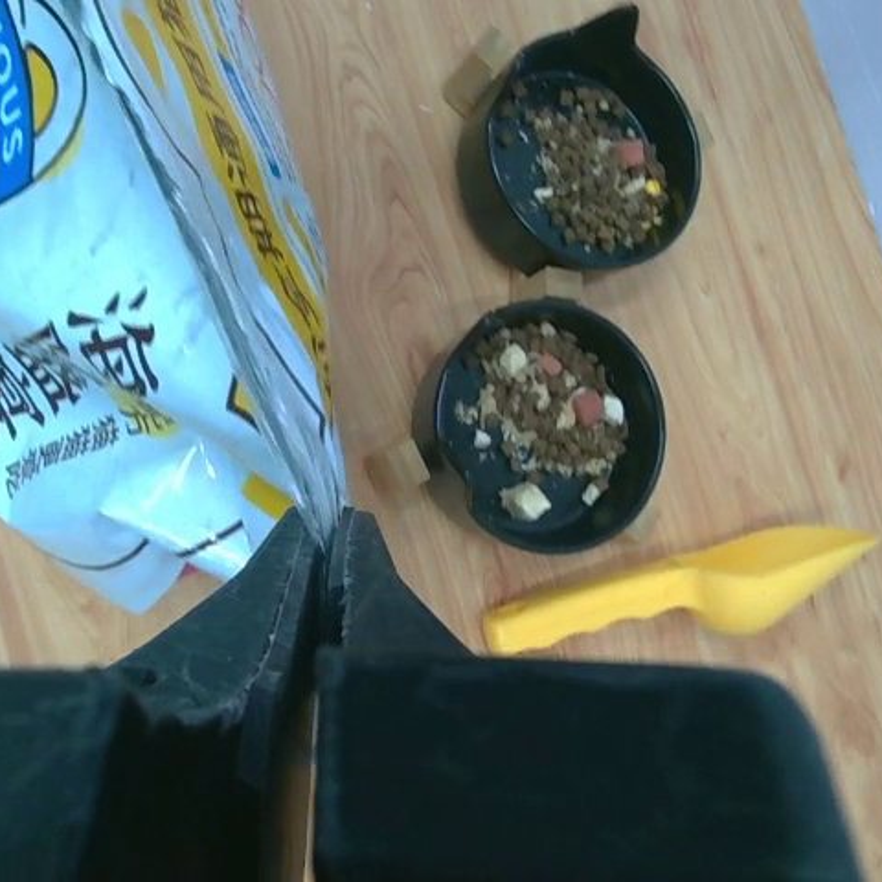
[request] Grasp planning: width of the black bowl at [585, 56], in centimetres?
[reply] Around 13.3 centimetres
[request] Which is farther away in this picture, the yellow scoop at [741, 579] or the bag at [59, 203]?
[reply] The yellow scoop
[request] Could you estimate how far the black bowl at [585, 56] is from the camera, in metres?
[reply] Around 0.424 metres
